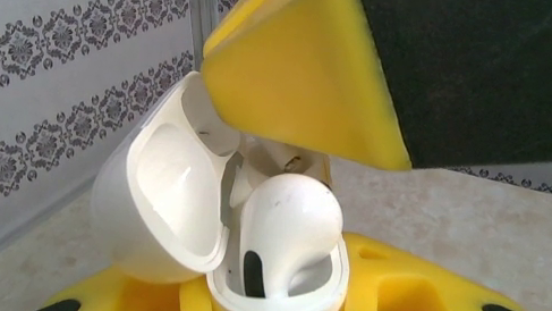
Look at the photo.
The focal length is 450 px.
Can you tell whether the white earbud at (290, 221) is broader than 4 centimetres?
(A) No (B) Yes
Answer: (A)
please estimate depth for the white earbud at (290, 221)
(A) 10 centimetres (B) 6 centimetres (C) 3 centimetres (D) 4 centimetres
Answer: (B)
